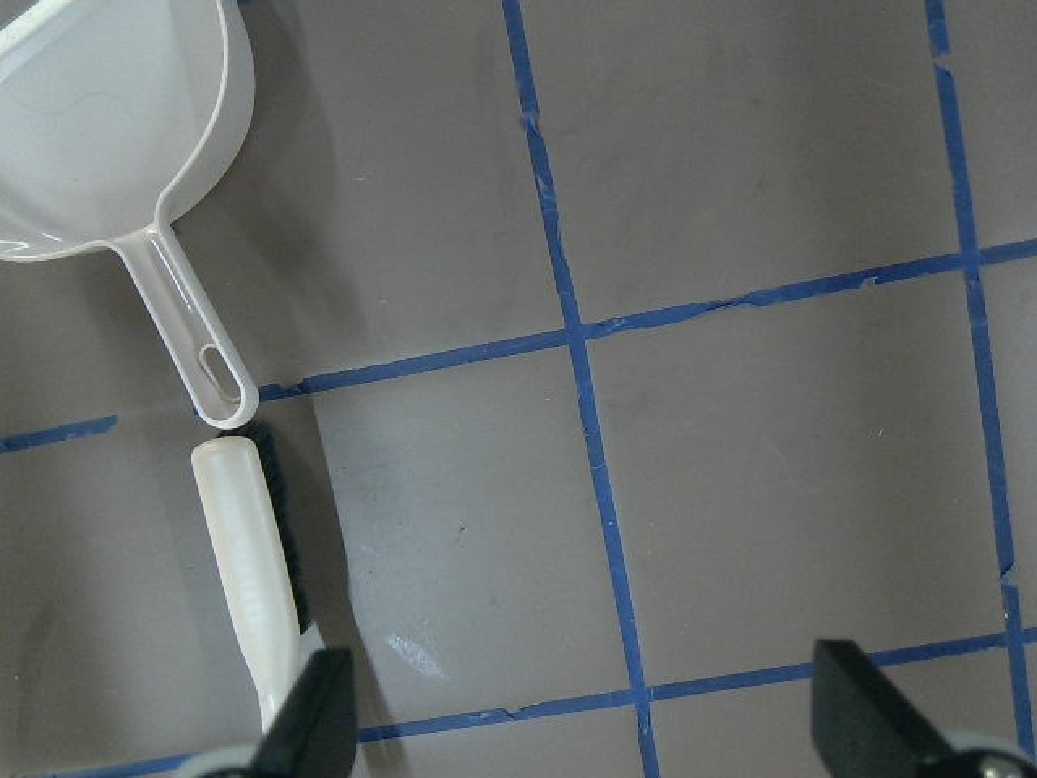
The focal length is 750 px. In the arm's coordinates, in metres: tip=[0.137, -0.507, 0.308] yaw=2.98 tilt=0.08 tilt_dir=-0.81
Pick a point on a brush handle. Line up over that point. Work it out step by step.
Brush handle: at (229, 470)
Going straight down, the gripper lands at: (575, 449)
Error right in the image ≈ -0.201 m
Error up in the image ≈ -0.003 m
Image right, in the arm's axes = (cos(yaw), sin(yaw)) = (cos(2.98), sin(2.98)) = (-0.987, 0.161)
Image up, in the arm's axes = (-sin(yaw), cos(yaw)) = (-0.161, -0.987)
Move = error right × image right + error up × image up = -0.201 × (-0.987, 0.161) + (-0.003) × (-0.161, -0.987) = (0.199, -0.029) m
New position = tip + move = (0.137, -0.507) + (0.199, -0.029) = (0.336, -0.536) m
Length of the move = √(0.199² + (-0.029)²) = 0.201 m
Lined up to begin with (within 0.02 m)? 0.201 ≥ 0.02, so no
